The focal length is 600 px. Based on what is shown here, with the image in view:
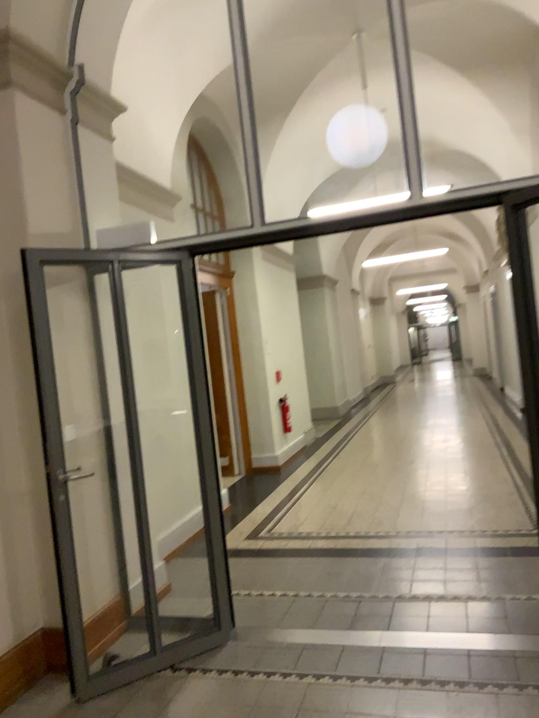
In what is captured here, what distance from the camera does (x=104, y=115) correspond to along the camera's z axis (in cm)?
384

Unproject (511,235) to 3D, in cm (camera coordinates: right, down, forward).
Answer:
(109, -52, 269)

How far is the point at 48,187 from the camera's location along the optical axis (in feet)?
10.7

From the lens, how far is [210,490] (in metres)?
3.24

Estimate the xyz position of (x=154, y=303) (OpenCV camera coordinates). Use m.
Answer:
(-0.77, -0.33, 4.03)

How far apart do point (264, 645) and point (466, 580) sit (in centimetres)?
137

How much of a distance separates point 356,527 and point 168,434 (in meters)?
1.67

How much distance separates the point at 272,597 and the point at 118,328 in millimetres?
1903

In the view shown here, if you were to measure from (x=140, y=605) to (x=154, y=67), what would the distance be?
410cm

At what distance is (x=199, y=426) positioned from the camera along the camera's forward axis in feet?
10.7

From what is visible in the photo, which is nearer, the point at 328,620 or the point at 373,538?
the point at 328,620

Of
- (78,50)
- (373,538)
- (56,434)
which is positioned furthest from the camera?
(373,538)

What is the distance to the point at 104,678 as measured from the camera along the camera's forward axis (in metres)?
2.84

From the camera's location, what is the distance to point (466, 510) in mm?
4859

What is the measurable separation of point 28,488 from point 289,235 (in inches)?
74.4

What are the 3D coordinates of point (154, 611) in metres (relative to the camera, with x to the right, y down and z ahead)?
(-0.59, 1.36, 3.13)

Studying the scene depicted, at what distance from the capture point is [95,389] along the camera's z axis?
11.2ft

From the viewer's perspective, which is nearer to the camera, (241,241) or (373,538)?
(241,241)

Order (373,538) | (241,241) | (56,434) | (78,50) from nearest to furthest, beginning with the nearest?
1. (56,434)
2. (241,241)
3. (78,50)
4. (373,538)

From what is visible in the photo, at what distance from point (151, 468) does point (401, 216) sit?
8.87 feet

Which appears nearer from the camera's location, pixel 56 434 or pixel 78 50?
pixel 56 434

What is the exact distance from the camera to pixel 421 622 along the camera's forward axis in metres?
3.12

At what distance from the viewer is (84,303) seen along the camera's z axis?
132 inches
